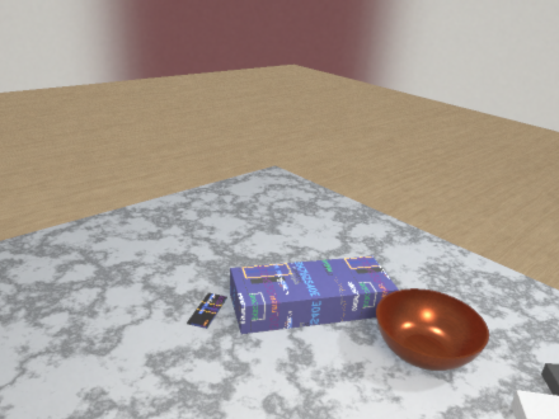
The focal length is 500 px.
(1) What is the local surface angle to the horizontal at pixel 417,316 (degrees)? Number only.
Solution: 46
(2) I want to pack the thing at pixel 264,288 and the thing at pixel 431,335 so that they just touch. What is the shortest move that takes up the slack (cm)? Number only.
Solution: 0.7
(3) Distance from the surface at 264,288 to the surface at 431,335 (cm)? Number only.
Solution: 23.6
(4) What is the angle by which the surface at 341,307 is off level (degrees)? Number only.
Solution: 90
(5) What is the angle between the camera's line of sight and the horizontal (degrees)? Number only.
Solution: 26
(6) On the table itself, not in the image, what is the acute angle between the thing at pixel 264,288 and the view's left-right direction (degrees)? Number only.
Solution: 14
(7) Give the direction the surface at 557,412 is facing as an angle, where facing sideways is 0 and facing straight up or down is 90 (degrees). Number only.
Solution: 90
